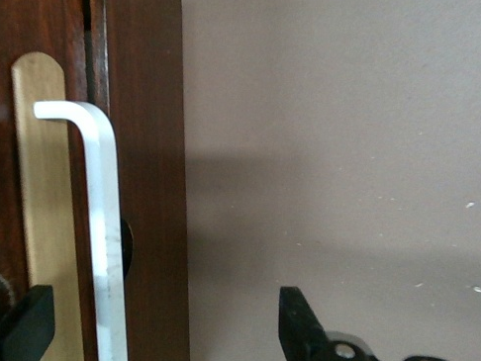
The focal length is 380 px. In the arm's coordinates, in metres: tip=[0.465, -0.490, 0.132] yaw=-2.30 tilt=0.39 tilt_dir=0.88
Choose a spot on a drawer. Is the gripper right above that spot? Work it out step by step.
Drawer: at (52, 216)
Where the gripper would land: (246, 224)
Error right in the picture ≈ -0.047 m
Error up in the picture ≈ 0.039 m
Picture right, in the arm's axes = (cos(yaw), sin(yaw)) = (cos(-2.30), sin(-2.30)) = (-0.666, -0.746)
Picture up, in the arm's axes = (-sin(yaw), cos(yaw)) = (0.746, -0.666)
Move = error right × picture right + error up × picture up = -0.047 × (-0.666, -0.746) + 0.039 × (0.746, -0.666) = (0.060, 0.009) m
New position = tip + move = (0.465, -0.490) + (0.060, 0.009) = (0.525, -0.481) m
Length of the move = √(0.060² + 0.009²) = 0.061 m
Lined up (within 0.02 m)? 0.061 ≥ 0.02, so no
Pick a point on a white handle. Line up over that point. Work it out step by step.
White handle: at (99, 245)
Where the gripper would land: (246, 224)
Error right in the picture ≈ -0.019 m
Error up in the picture ≈ 0.030 m, after correcting for the viewing angle (in raw pixels, the point is below the landing spot)
Picture right, in the arm's axes = (cos(yaw), sin(yaw)) = (cos(-2.30), sin(-2.30)) = (-0.666, -0.746)
Picture up, in the arm's axes = (-sin(yaw), cos(yaw)) = (0.746, -0.666)
Move = error right × picture right + error up × picture up = -0.019 × (-0.666, -0.746) + 0.030 × (0.746, -0.666) = (0.035, -0.006) m
New position = tip + move = (0.465, -0.490) + (0.035, -0.006) = (0.500, -0.496) m
Length of the move = √(0.035² + (-0.006)²) = 0.036 m
Already lined up (within 0.02 m)? 0.036 ≥ 0.02, so no
